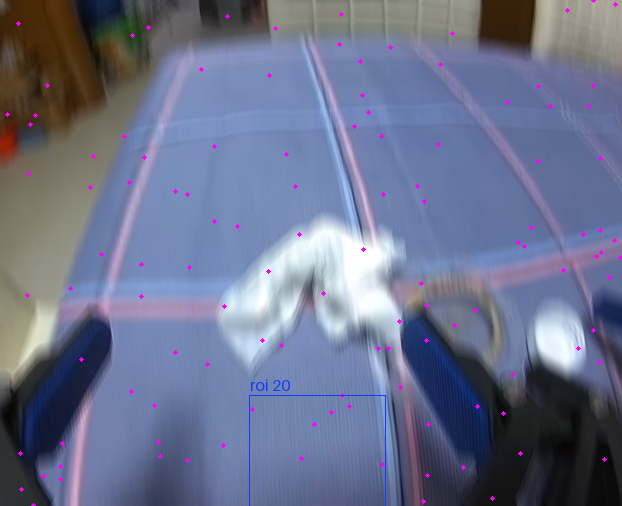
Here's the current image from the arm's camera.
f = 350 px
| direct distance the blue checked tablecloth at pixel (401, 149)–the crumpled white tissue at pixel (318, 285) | 15.4 cm |
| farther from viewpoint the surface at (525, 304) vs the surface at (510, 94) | the surface at (510, 94) |
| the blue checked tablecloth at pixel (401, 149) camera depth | 26.6 cm |
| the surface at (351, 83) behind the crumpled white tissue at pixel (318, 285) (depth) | 16.5 cm |
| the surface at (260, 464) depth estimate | 13.8 cm |
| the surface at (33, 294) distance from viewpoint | 101.0 cm |
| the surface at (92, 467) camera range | 12.6 cm |
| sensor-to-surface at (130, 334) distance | 17.1 cm |
